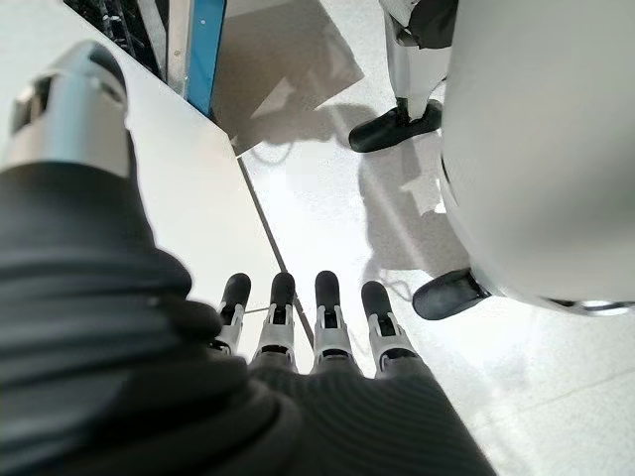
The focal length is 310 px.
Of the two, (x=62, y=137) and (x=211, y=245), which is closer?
(x=62, y=137)

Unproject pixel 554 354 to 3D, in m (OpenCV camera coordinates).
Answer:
(0.378, 0.197, 0.468)

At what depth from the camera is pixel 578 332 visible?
1.540 feet

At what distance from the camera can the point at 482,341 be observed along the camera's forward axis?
19.48 inches

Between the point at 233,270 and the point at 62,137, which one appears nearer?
the point at 62,137

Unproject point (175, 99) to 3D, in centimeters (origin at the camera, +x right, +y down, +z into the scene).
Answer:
(-19.9, -19.9, 52.1)

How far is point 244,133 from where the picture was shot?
722mm

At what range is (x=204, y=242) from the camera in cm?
38.7

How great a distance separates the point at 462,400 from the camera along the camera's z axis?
0.479 meters

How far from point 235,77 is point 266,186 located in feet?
1.025

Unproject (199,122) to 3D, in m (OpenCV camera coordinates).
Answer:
(-0.172, -0.175, 0.564)

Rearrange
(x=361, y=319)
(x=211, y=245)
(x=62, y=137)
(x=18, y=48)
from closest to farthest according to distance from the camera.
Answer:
(x=62, y=137) → (x=18, y=48) → (x=211, y=245) → (x=361, y=319)

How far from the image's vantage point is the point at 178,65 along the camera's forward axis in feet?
1.660

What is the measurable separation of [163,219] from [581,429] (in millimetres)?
614

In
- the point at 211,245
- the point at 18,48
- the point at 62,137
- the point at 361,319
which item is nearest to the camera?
the point at 62,137

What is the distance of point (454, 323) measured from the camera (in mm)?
510

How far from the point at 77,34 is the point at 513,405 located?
75.4cm

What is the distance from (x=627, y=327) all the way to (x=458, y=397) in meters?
0.259

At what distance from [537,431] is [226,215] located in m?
0.537

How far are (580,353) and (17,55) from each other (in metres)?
0.758

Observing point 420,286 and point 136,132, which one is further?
point 420,286

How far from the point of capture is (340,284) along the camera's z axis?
570 mm

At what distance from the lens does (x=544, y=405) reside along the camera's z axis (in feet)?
1.490
